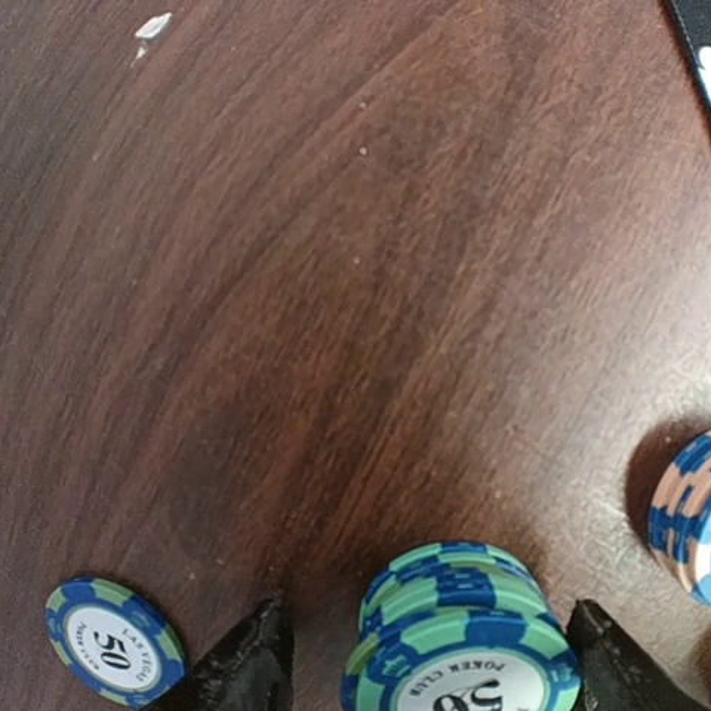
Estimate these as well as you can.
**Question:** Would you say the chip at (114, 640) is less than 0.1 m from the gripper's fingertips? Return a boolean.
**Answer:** True

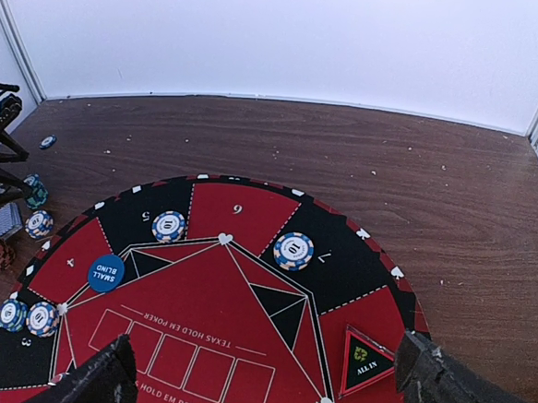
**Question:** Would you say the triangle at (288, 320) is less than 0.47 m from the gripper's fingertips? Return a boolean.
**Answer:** True

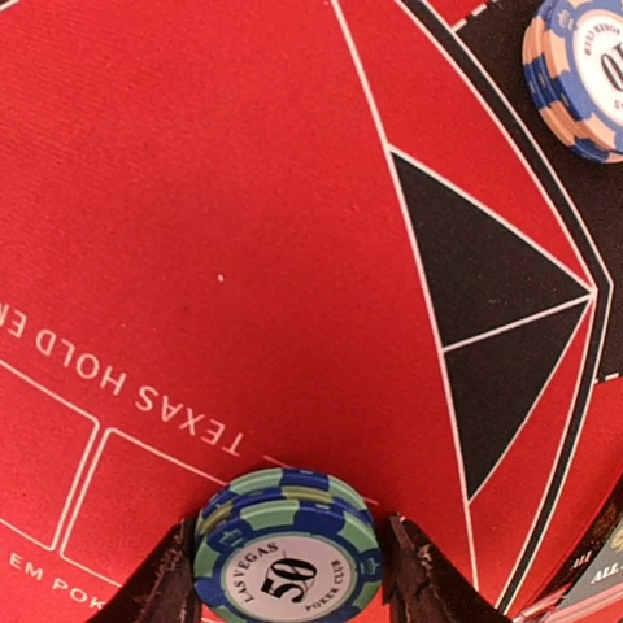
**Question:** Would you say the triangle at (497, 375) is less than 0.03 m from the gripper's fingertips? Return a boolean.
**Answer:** False

